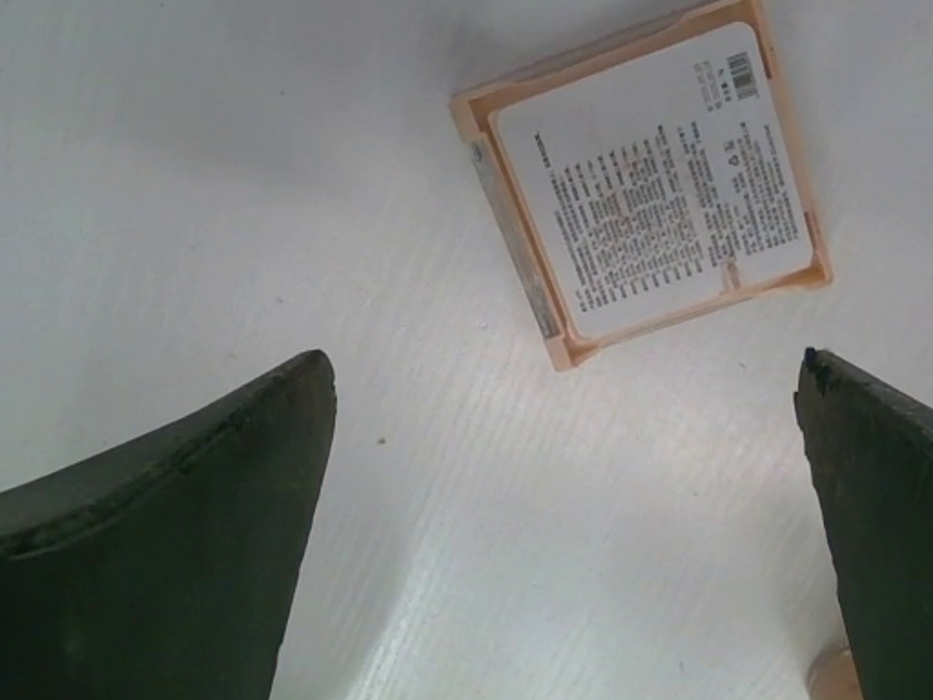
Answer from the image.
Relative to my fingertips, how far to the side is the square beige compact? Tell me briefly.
Roughly 0.016 meters right.

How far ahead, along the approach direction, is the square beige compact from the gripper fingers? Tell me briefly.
Approximately 0.060 meters.

